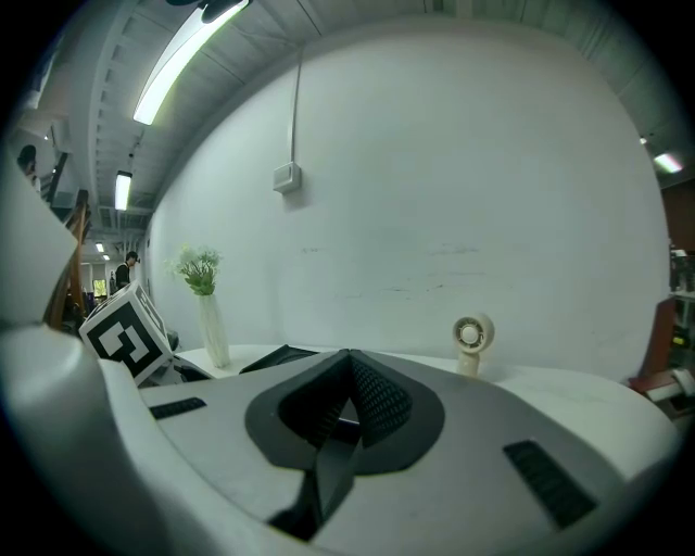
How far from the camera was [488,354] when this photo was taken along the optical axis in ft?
1.100

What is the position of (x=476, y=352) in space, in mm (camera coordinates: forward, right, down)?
(226, 220, 134)

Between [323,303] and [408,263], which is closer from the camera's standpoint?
[408,263]

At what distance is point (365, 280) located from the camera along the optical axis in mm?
456

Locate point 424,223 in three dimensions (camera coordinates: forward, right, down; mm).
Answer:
(393, 195, -135)

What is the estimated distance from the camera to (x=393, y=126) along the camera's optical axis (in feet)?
1.302

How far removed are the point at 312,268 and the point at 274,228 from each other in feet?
0.751

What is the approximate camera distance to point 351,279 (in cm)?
47.2

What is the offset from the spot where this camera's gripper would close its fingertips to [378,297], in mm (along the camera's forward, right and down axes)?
(339, 89, 8)

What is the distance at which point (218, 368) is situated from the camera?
1.183 ft

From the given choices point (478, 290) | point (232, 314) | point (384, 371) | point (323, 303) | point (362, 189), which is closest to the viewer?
point (384, 371)

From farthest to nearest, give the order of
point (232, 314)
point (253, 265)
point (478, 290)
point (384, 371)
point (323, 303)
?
point (232, 314) > point (253, 265) > point (323, 303) > point (478, 290) > point (384, 371)

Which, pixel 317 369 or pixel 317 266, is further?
pixel 317 266

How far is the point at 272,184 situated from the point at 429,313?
2.348 ft

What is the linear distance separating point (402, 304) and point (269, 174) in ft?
2.290

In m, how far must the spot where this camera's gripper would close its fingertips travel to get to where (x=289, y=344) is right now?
0.549

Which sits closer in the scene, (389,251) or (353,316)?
(389,251)

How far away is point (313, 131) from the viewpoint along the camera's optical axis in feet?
1.627

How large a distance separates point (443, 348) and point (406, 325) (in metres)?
0.121

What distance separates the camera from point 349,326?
48.0cm

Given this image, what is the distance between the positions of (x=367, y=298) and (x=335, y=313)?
0.378 feet

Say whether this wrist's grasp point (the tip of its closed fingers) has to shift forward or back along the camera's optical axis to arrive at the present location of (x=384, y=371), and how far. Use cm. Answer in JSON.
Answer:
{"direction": "back", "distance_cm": 2.7}

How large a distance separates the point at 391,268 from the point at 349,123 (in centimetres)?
52.0

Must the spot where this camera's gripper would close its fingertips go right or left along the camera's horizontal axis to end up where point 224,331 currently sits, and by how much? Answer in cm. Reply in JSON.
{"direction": "left", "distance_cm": 35.5}

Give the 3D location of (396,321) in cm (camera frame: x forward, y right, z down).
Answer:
(42.9, 13.2, 12.9)

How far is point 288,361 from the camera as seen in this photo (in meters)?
0.304

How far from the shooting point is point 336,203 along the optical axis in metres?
0.477
